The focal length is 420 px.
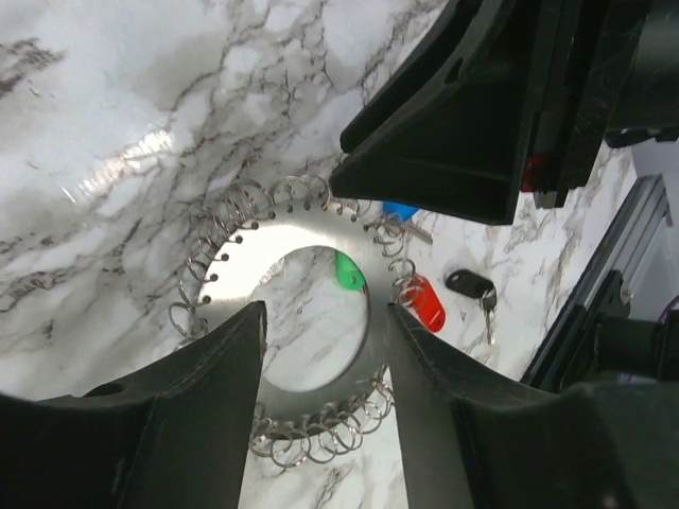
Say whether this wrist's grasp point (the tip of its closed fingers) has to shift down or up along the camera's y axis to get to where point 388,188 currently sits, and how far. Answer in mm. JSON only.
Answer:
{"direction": "up", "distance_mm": 50}

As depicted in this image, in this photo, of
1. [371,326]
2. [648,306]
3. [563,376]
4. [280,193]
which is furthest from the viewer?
[648,306]

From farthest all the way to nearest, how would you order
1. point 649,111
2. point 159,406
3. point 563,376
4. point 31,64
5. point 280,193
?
point 563,376 > point 280,193 > point 31,64 > point 649,111 > point 159,406

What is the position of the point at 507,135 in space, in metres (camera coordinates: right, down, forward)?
(0.060, -0.045, 0.151)

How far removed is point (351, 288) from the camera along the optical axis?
26.0 cm

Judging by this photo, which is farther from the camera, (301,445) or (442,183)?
(301,445)

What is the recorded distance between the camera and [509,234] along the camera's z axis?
1.240 feet

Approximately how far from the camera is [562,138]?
0.479ft

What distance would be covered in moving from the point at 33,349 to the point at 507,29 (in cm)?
20.9

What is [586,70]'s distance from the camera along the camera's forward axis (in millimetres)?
123

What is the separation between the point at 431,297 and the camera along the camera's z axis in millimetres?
305

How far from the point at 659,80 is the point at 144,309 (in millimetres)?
215

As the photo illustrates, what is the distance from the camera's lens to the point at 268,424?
0.746 ft

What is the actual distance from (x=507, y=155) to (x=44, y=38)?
190mm

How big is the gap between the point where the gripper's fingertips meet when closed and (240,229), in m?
0.089

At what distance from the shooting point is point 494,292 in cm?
35.9

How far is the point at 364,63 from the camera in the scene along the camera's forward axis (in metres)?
0.271

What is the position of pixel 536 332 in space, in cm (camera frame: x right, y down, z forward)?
(19.2, 7.2, 40.9)

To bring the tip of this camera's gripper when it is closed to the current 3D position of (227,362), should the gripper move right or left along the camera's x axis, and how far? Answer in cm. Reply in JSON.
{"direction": "left", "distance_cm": 2.1}

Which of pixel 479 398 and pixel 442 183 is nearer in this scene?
pixel 479 398

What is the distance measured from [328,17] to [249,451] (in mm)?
257

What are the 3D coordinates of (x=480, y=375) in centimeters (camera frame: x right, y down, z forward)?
(2.8, 2.3, 8.3)

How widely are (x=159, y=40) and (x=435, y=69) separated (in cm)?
12.9

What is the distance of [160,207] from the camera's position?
0.195 m

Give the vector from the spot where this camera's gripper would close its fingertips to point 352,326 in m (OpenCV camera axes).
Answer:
(0.013, 0.024, 0.117)

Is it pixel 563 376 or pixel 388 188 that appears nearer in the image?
pixel 388 188

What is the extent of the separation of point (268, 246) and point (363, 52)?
147 mm
